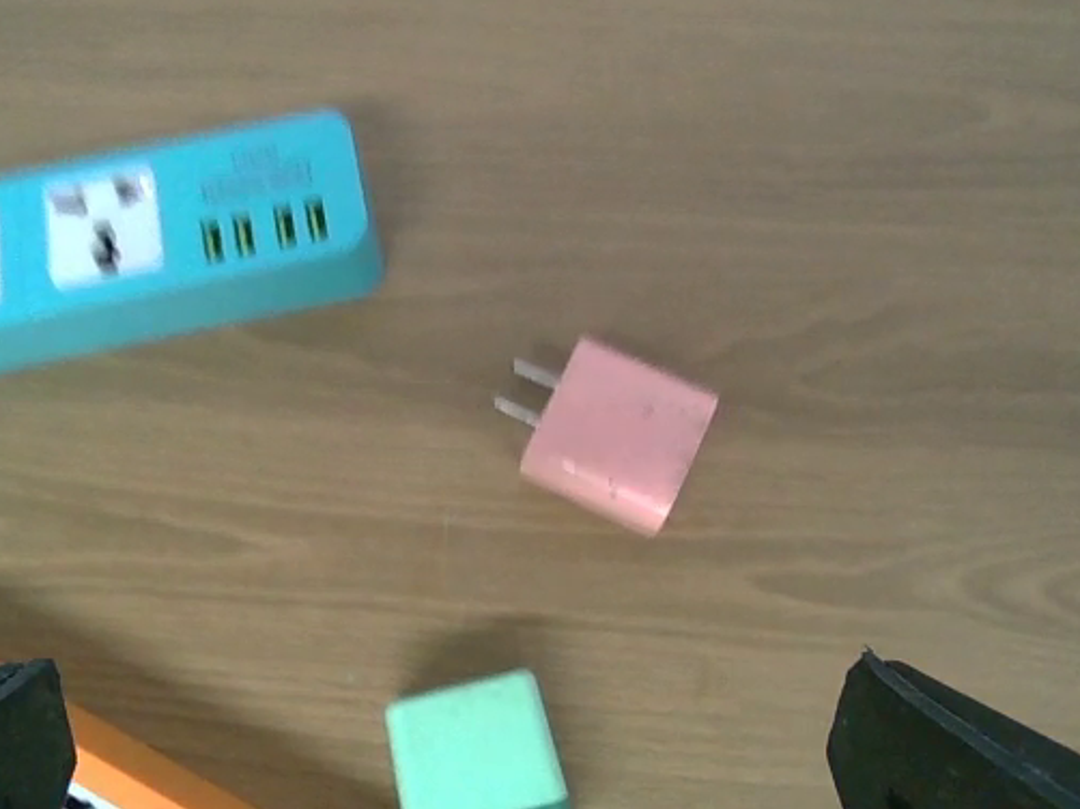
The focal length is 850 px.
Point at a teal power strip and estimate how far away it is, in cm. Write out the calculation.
Pixel: (112, 250)
Endpoints: (85, 159), (124, 344)
Size in pixels = √((124 - 85)² + (344 - 159)²) = 189 px
Actual size ≈ 5.7 cm
Distance from the camera = focal length × actual size / size in pixels = 850 × 5.7 / 189 = 25.6 cm
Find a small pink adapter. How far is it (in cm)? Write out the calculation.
Pixel: (620, 427)
Endpoints: (564, 495), (628, 357)
Size in pixels = √((628 - 564)² + (495 - 357)²) = 152 px
Actual size ≈ 4.2 cm
Distance from the camera = focal length × actual size / size in pixels = 850 × 4.2 / 152 = 23.5 cm
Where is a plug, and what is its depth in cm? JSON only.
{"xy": [476, 762], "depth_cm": 20.8}
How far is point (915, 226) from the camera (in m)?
0.269
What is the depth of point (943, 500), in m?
0.245
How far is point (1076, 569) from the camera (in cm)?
23.8
